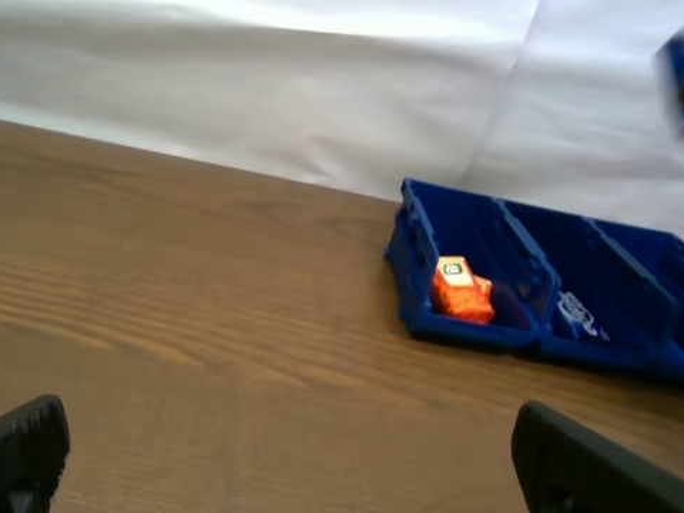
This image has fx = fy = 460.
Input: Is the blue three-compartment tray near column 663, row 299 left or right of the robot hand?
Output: Right
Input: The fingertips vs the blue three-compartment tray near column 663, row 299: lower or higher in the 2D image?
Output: Lower
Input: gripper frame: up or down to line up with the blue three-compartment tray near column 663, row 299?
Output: Down
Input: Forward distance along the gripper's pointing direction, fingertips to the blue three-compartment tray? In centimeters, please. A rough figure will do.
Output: 26cm
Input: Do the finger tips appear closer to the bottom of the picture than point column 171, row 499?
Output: No
